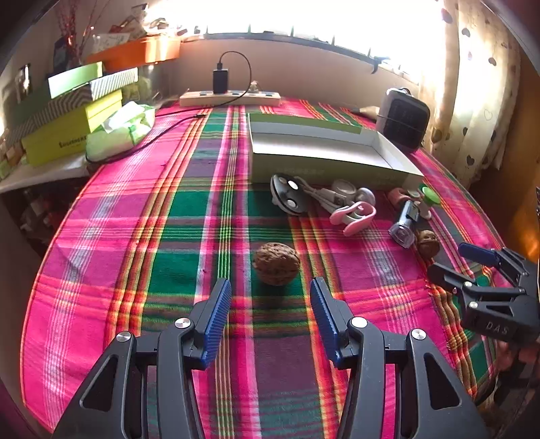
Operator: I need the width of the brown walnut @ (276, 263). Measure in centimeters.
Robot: 3.1 centimeters
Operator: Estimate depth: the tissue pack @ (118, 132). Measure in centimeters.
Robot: 22.1 centimeters
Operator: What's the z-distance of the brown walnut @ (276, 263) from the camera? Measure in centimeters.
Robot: 12.7 centimeters
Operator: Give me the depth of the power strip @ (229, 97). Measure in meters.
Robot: 0.424 meters
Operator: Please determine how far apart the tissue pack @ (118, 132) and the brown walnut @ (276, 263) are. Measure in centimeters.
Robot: 29.6 centimeters
